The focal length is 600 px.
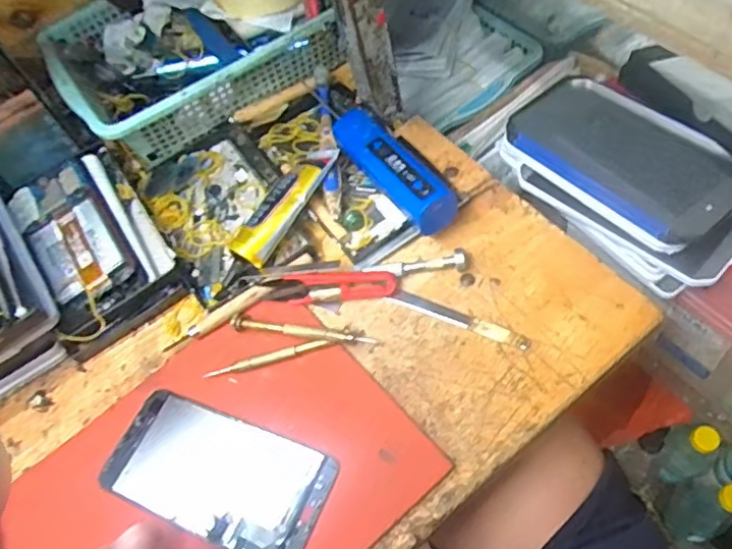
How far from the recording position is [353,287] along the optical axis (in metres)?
0.458

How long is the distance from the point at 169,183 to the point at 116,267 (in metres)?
0.102

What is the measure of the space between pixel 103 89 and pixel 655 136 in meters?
0.490

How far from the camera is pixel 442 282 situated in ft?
1.501

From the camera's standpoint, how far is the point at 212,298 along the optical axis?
47.7cm

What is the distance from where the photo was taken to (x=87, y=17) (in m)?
0.575

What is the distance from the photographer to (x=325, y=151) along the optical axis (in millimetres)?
507

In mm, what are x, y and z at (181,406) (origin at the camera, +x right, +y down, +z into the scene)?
(-129, 94, 436)

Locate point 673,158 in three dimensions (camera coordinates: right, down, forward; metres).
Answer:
(0.229, -0.086, 0.427)

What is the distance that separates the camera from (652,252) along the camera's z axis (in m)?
0.426

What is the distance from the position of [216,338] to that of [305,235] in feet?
0.358

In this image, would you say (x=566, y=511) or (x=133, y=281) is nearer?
(x=566, y=511)

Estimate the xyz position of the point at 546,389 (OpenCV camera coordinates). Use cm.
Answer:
(12.2, 7.8, 39.4)

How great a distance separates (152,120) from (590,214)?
1.204ft

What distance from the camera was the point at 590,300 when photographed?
421 mm

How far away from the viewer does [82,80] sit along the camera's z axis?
571 millimetres

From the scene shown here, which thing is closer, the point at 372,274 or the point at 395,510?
the point at 395,510

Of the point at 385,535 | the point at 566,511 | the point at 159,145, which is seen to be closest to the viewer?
the point at 385,535

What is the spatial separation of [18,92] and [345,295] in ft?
1.048

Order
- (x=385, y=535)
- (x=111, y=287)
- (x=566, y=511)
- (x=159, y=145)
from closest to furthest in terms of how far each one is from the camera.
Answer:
(x=385, y=535) → (x=566, y=511) → (x=111, y=287) → (x=159, y=145)

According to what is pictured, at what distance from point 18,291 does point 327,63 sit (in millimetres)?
324

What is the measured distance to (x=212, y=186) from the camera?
0.540 metres

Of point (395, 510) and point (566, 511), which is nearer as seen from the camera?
point (395, 510)
